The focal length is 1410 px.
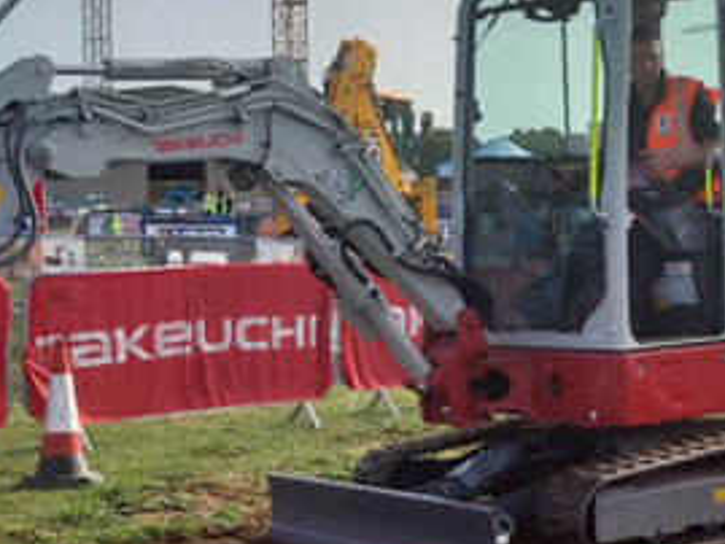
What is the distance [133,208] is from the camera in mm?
38986

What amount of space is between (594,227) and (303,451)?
4265 millimetres

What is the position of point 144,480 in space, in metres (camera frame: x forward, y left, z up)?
(9.57, 1.46, -1.40)

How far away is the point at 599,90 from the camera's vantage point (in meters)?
7.02

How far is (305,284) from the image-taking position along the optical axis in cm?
1243

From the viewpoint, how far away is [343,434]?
11.4 meters

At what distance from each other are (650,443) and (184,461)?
408 cm

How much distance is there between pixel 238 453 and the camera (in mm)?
10657

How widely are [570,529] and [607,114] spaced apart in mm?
2047

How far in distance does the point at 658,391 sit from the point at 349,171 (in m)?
1.92

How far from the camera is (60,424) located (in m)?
9.66

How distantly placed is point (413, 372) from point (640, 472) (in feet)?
4.29

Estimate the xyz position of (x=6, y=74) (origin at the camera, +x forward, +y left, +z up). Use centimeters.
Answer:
(618, 151, 84)

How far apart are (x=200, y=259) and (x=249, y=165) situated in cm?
1432

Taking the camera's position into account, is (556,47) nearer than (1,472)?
Yes

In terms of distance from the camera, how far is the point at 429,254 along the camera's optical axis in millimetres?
7319

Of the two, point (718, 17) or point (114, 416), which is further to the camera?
point (114, 416)

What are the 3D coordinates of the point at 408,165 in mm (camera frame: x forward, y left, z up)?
(16365, -536, 1233)

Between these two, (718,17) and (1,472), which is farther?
(1,472)

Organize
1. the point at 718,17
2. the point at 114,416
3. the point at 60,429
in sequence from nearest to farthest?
the point at 718,17
the point at 60,429
the point at 114,416

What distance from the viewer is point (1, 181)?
6.17m

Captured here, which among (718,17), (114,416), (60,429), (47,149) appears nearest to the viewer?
(47,149)

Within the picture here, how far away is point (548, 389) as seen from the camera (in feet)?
23.8
